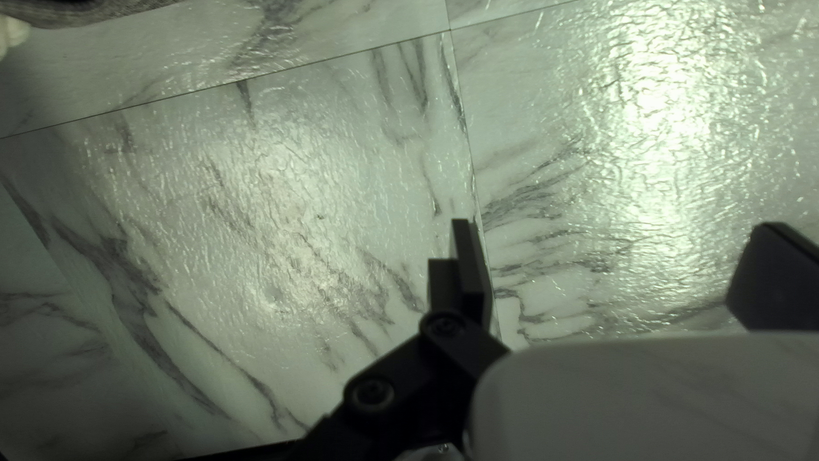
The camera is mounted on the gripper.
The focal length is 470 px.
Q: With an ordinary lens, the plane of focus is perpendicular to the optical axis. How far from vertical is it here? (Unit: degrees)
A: ~64 degrees
